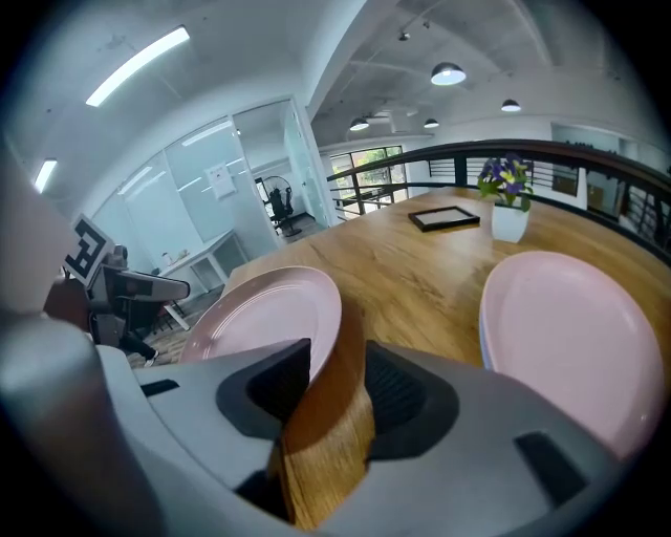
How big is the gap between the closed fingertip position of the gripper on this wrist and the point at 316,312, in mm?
100

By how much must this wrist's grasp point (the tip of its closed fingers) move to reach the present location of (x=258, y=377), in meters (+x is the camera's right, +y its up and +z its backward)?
(-0.029, 0.002, 0.049)

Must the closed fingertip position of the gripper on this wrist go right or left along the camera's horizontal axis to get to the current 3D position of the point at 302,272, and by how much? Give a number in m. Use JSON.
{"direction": "left", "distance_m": 0.055}

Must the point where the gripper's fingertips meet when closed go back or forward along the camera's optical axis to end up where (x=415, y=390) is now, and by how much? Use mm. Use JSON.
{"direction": "back", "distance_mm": 49}

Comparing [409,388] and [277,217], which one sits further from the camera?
[277,217]

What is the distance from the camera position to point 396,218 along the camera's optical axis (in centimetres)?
43.9

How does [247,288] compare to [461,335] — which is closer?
[461,335]

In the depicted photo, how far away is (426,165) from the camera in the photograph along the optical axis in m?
5.463

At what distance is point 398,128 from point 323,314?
5.859 metres

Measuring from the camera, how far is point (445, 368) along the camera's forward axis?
0.062 m

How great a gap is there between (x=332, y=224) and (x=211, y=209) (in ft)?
6.326

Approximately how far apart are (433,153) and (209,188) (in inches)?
104.37

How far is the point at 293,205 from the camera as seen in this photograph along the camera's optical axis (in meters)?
4.477

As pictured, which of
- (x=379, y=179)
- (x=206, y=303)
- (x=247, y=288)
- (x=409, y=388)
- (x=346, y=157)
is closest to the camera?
(x=409, y=388)

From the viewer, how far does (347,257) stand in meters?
0.324

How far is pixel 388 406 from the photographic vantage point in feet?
0.251

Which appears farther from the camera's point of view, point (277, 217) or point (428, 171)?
point (428, 171)

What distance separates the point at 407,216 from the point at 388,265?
9.77 inches

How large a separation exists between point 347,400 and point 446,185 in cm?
108.1

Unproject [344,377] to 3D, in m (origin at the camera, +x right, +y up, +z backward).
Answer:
(0.005, -0.109, -0.133)

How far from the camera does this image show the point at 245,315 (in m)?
0.239

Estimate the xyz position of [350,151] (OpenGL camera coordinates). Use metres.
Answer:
(0.375, 3.617, -4.458)

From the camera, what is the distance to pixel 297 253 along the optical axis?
0.419 meters

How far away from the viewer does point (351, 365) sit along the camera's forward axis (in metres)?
0.141

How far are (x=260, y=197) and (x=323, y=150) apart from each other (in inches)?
123.42

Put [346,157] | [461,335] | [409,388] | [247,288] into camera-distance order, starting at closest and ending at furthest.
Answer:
[409,388] < [461,335] < [247,288] < [346,157]

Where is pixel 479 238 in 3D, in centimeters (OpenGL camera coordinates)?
(27.5, 5.0, -24.7)
